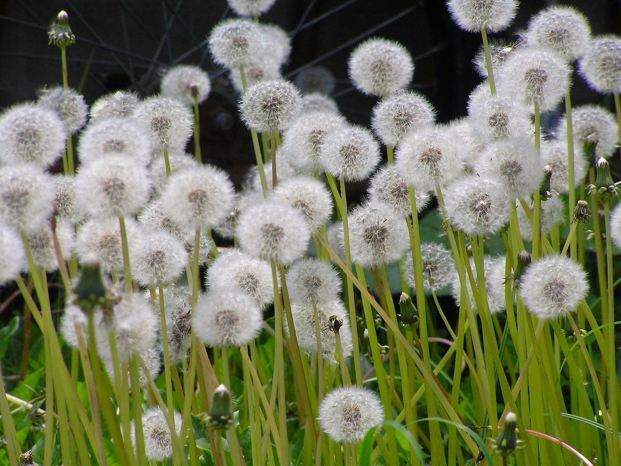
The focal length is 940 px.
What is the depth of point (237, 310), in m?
0.577
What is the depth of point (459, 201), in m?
0.657
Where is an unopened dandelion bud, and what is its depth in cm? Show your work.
Location: (220, 409)
Edge pixels: (218, 430), (223, 384)
Size in the image = sqrt((223 - 218)^2 + (430 - 384)^2) = 46 px
True size ≈ 2.6 cm
Distance from the camera = focal length * true size / size in the image = 940 * 2.6 / 46 = 53.1 cm
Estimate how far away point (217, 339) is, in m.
0.570
